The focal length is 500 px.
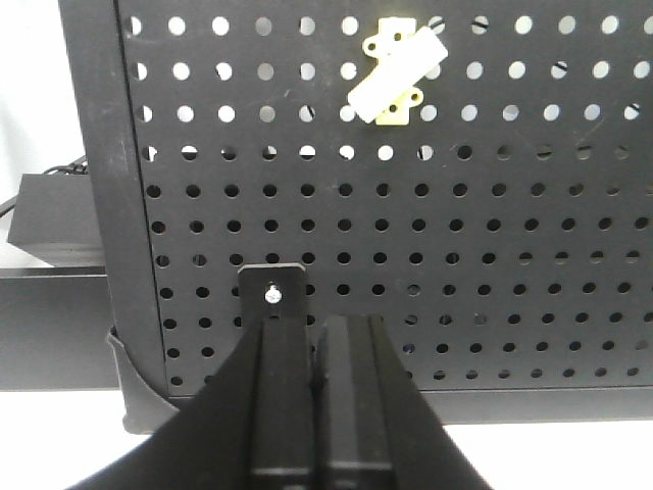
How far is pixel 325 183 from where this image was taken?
8.11 inches

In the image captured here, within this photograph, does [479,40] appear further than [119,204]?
No

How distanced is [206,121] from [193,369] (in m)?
0.117

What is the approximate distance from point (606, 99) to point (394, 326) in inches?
5.01

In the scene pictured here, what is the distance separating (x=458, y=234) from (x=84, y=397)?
21.7 cm

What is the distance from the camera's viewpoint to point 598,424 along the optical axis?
255 mm

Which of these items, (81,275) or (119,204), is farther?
(81,275)

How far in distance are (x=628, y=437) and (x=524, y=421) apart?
0.164ft

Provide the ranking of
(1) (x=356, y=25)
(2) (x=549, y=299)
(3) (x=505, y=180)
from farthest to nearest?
(2) (x=549, y=299) > (3) (x=505, y=180) > (1) (x=356, y=25)

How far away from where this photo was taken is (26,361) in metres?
0.272

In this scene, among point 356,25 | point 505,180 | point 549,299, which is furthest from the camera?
point 549,299

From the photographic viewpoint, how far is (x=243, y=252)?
8.54 inches

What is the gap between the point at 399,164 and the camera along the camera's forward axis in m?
0.203

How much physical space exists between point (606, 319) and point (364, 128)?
0.145 m

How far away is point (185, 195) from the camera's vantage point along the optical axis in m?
0.207

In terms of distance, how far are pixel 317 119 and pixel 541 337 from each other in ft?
0.478

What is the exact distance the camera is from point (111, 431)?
26.1 centimetres

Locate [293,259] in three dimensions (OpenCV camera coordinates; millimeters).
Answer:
(-9, 16, 219)

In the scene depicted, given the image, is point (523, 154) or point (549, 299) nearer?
point (523, 154)

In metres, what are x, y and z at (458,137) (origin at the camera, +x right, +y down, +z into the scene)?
(0.057, -0.034, 0.199)

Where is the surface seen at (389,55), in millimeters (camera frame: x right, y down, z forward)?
(26, -59, 179)

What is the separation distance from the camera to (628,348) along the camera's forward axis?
240 millimetres

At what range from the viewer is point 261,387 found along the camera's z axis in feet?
0.275
